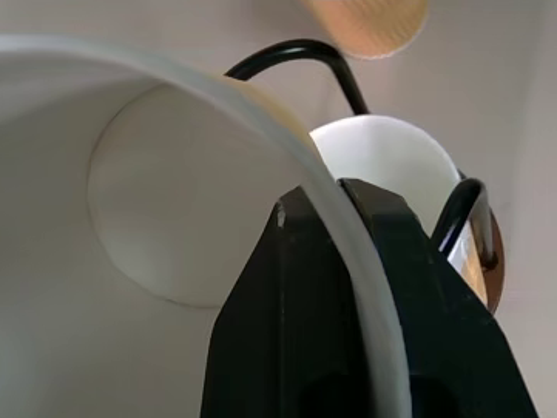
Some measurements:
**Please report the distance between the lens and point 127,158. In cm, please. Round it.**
Somewhere near 13 cm.

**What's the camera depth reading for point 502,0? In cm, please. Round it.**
It's 30 cm away.

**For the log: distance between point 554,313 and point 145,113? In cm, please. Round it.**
Somewhere around 21 cm.

